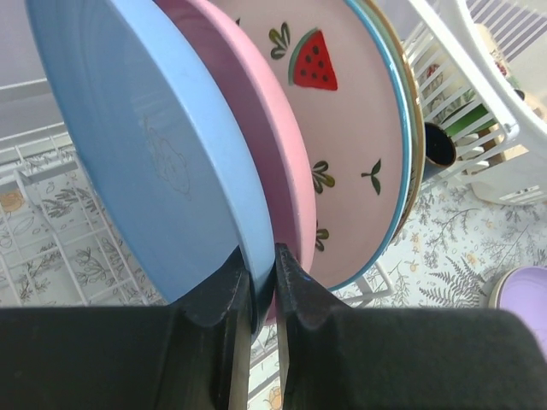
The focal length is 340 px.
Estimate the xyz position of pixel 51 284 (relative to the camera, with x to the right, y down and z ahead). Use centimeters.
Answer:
(-18.6, 6.6, 28.7)

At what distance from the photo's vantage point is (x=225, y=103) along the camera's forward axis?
9.8 centimetres

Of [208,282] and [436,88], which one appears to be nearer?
[208,282]

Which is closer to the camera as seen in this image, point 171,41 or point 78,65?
point 171,41

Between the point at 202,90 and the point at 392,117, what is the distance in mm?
93

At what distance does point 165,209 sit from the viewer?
0.638ft

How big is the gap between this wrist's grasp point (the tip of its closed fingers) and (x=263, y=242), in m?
0.041

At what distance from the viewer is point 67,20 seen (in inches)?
5.63

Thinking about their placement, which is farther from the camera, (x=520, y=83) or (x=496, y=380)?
(x=520, y=83)

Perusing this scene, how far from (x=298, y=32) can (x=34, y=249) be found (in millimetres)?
282

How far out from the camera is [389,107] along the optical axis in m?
0.148

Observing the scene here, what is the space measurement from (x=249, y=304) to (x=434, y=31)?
160mm

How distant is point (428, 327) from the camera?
0.107 ft

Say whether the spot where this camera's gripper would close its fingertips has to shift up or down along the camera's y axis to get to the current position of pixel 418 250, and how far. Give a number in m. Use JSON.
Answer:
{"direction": "down", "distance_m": 0.038}

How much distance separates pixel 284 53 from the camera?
196 mm

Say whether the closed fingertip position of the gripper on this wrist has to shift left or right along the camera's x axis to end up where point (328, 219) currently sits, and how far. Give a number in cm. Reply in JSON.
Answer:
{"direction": "right", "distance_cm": 4.0}

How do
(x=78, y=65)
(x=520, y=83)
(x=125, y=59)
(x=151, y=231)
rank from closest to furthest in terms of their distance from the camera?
1. (x=125, y=59)
2. (x=78, y=65)
3. (x=151, y=231)
4. (x=520, y=83)

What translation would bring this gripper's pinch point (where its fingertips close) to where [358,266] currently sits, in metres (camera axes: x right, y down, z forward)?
(0.053, 0.015, 0.038)

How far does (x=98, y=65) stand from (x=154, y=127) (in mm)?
38

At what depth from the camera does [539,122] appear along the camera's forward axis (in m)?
0.350

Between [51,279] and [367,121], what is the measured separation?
28.7 centimetres

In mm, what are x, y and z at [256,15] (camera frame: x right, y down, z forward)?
(-6, -115, 199)

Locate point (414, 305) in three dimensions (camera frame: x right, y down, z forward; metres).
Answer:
(0.181, 0.119, 0.407)

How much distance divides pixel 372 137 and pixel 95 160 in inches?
6.68

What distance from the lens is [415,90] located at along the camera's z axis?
0.497 feet

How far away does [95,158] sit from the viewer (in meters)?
0.213

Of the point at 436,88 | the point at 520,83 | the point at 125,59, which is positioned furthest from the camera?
the point at 520,83
